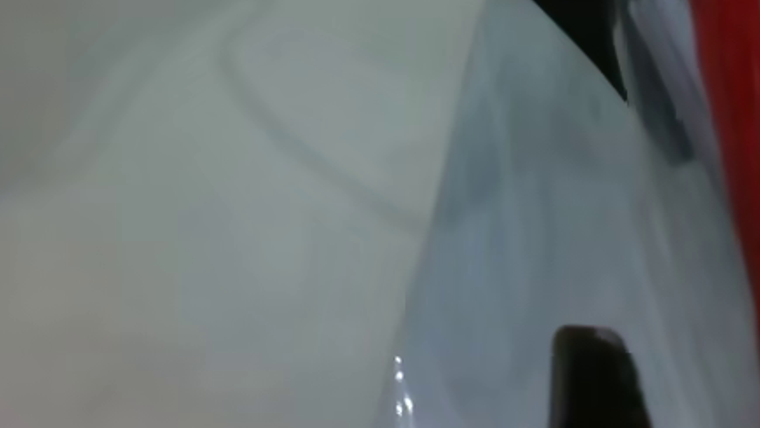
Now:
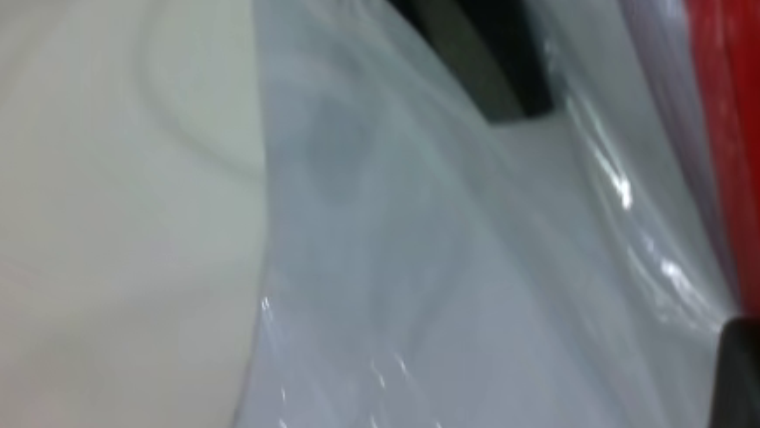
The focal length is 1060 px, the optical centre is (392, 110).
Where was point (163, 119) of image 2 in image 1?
[274, 156]
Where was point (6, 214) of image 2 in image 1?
[123, 247]
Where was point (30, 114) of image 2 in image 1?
[145, 150]
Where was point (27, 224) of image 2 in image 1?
[144, 257]
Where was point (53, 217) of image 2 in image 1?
[169, 251]
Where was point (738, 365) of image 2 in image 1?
on the gripper
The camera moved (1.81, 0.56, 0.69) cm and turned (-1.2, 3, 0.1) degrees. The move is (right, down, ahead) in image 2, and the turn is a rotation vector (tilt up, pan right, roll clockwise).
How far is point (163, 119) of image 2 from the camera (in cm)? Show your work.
In image 1: (274, 156)
Lens distortion: small
With the camera's turn undone = (274, 156) rotated by (1.2, -3, -0.1) degrees = (218, 134)
Parallax in x = 218 - 163 = 55 px
Pixels from centre = 218 - 392 = -174 px
Depth = (focal length * move right - pixels from centre * move ahead) / parallax = (1060 * 1.81 - (-174) * 0.69) / 55 = (1918.6 - (-120.06)) / 55 = 2038.66 / 55 = 37.1 cm
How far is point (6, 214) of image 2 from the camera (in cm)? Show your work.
In image 1: (123, 247)
Lens distortion: small
With the camera's turn undone = (123, 247) rotated by (1.2, -3, -0.1) degrees = (64, 227)
Parallax in x = 64 - 6 = 58 px
Pixels from centre = 64 - 392 = -328 px
Depth = (focal length * move right - pixels from centre * move ahead) / parallax = (1060 * 1.81 - (-328) * 0.69) / 58 = (1918.6 - (-226.32)) / 58 = 2144.92 / 58 = 37.0 cm
